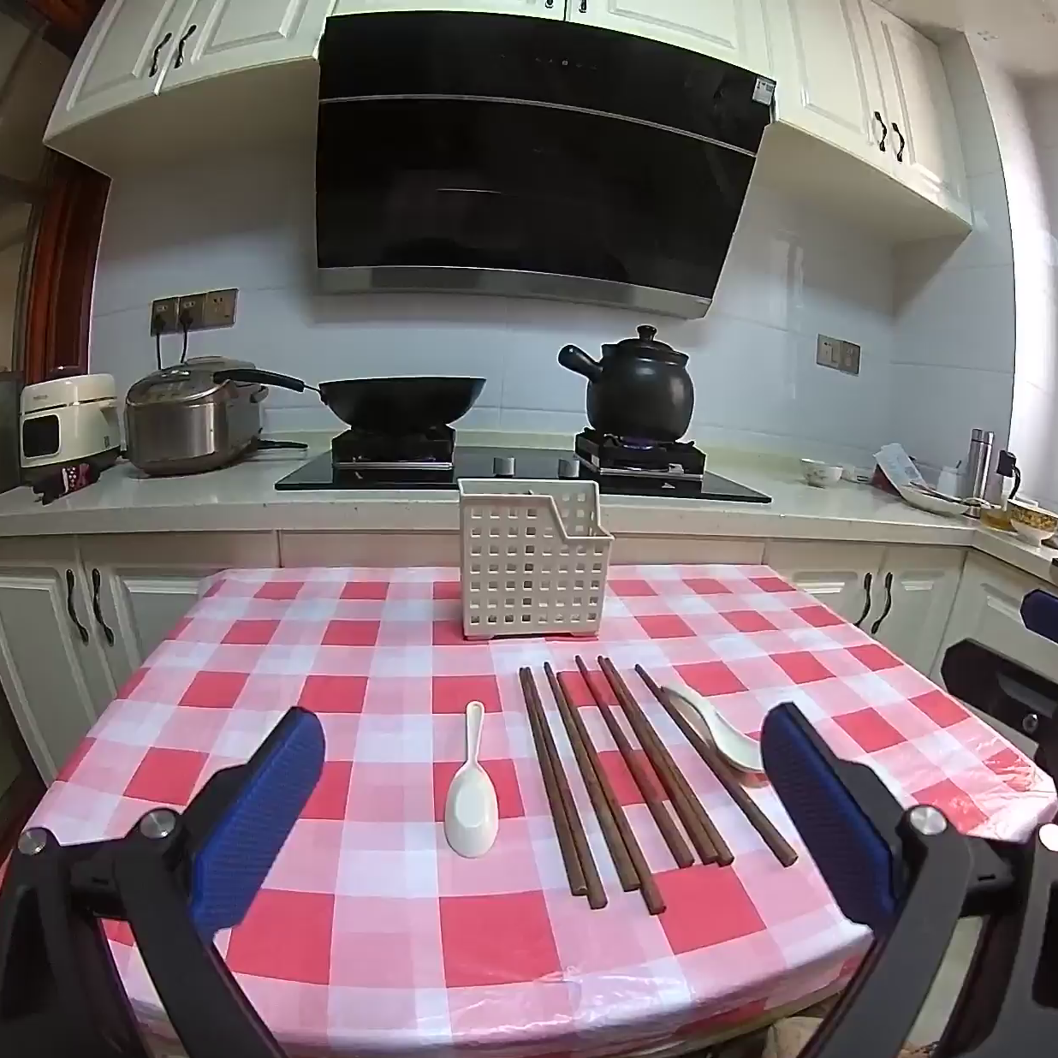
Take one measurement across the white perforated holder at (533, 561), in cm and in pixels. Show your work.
Actual size ≈ 14.4 cm
Opposite edges: (460, 559), (609, 557)
Size in pixels = √((609 - 460)² + (559 - 557)²) = 149 px
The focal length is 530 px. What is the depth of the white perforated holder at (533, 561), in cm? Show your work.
Depth = focal length · actual size / size in pixels = 530 · 14.4 / 149 = 51.2 cm
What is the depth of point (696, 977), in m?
0.191
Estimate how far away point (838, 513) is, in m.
0.840
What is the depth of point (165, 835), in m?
0.060
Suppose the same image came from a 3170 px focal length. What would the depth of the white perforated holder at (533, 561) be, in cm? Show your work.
Depth = focal length · actual size / size in pixels = 3170 · 14.4 / 149 = 306.4 cm
